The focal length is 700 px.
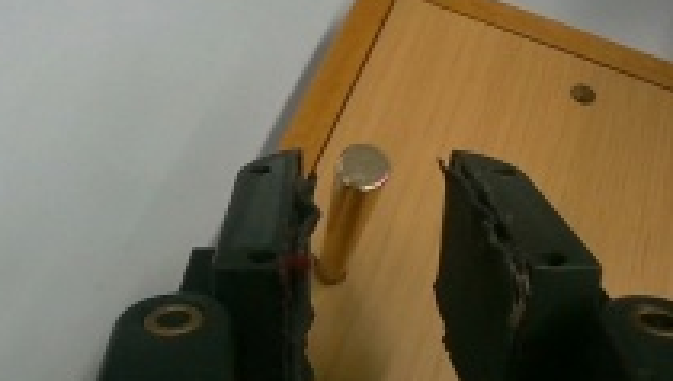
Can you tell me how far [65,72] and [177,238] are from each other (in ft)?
0.188

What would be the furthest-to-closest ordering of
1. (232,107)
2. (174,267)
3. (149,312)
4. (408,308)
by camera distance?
(232,107), (174,267), (408,308), (149,312)

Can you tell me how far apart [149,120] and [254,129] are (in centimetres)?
2.7

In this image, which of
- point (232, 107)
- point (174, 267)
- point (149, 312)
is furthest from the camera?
point (232, 107)

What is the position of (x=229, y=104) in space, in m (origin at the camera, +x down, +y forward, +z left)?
(-0.022, 0.179, 0.028)

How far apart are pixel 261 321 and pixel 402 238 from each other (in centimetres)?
7.3

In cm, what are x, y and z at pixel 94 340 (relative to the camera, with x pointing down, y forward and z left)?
(3.2, 14.5, 5.1)

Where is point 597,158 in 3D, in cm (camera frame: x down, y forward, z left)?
(-0.7, 15.7, -5.8)

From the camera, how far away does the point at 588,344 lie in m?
0.072

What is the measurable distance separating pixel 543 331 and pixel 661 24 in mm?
171

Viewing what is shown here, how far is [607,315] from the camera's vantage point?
0.227 ft

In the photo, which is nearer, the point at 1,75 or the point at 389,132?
the point at 389,132

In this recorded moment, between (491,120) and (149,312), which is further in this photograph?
(491,120)

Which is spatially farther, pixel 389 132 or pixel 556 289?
pixel 389 132

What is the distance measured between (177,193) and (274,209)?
8.9 centimetres

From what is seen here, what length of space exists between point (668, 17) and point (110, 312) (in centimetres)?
18.0

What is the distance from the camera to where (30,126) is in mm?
169

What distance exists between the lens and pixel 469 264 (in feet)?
0.280

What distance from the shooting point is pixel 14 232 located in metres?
0.155

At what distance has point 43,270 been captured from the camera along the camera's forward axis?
15.1cm

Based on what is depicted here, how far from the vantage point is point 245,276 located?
0.234 ft

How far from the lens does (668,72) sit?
172 millimetres

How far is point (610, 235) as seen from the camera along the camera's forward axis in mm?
148
